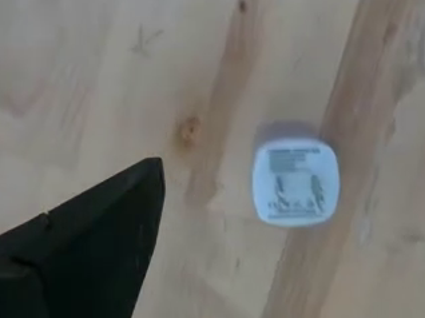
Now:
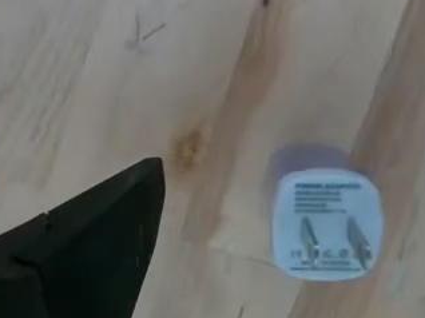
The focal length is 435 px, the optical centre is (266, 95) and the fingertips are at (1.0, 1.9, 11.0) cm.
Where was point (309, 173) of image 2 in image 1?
[280, 141]
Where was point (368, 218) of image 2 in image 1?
[326, 174]
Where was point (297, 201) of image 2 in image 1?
[271, 163]
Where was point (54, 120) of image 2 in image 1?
[77, 113]
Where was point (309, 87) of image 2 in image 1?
[282, 75]
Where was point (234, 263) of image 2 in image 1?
[230, 223]
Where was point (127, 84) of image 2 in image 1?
[135, 80]
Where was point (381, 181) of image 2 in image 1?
[344, 147]
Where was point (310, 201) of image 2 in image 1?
[281, 162]
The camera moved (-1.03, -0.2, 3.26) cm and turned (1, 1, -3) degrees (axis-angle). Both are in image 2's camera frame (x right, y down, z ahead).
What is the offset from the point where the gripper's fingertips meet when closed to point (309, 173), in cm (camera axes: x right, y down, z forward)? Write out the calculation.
In image 1: (280, 141)
Lens distortion: small
Corrected for the turn = (280, 141) rotated by (-1, -1, 3) degrees = (270, 149)
Shift in x = 270 - 309 = -39 px
Pixels from centre = 270 - 266 = 4 px
Depth = (focal length * move right - pixels from centre * move ahead) / shift = (435 * (-1.03) - 4 * 3.26) / (-39) = (-448.05 - 13.04) / (-39) = -461.09 / (-39) = 11.8 cm
Right of the camera = (x - centre x) * depth / focal length = (309 - 266) * 11.8 / 435 = 1.2 cm
Down from the camera = (y - centre y) * depth / focal length = (173 - 95) * 11.8 / 435 = 2.1 cm
From the fingertips = (right, down, depth) - fingertips = (1.2, 2.1, 11.8) - (1.0, 1.9, 11.0) = (0.2, 0.2, 0.8) cm
Would the fingertips close on that exact spot? maybe
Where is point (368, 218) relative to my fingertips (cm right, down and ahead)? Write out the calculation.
In image 1: (326, 174)
Lens distortion: small
Corrected for the turn = (326, 174) rotated by (-1, -1, 3) degrees = (314, 185)
Shift in x = 314 - 368 = -54 px
Pixels from centre = 314 - 266 = 48 px
Depth = (focal length * move right - pixels from centre * move ahead) / shift = (435 * (-1.03) - 48 * 3.26) / (-54) = (-448.05 - 156.48) / (-54) = -604.53 / (-54) = 11.2 cm
Right of the camera = (x - centre x) * depth / focal length = (368 - 266) * 11.2 / 435 = 2.6 cm
Down from the camera = (y - centre y) * depth / focal length = (218 - 95) * 11.2 / 435 = 3.2 cm
From the fingertips = (right, down, depth) - fingertips = (2.6, 3.2, 11.2) - (1.0, 1.9, 11.0) = (1.6, 1.3, 0.2) cm
Would the fingertips close on that exact spot? maybe
